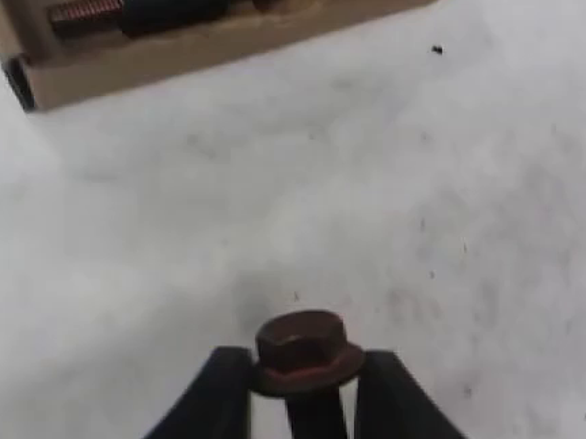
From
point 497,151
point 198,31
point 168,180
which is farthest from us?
point 497,151

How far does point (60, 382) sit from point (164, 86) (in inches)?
3.72

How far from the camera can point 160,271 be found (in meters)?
0.201

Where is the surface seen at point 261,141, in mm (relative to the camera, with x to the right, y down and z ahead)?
(-10, -25, 217)

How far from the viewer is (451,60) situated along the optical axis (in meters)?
0.242

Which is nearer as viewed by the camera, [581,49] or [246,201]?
[246,201]

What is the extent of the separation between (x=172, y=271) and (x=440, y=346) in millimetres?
90

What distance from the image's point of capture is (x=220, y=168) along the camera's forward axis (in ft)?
0.696

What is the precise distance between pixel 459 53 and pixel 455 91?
0.015 m

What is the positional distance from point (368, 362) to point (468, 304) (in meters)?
0.125

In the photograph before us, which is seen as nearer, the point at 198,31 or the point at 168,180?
the point at 198,31

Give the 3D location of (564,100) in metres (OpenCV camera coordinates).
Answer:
(0.102, -0.044, 0.251)

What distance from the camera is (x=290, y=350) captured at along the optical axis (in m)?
0.107

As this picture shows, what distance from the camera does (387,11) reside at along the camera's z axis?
228 millimetres

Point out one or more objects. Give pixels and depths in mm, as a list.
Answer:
- cardboard box (228, 53): 206 mm
- copper-coloured bolt (305, 351): 107 mm

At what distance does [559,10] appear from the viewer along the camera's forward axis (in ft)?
0.847

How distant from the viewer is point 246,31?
0.190 meters

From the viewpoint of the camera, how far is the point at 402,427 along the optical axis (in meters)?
0.088
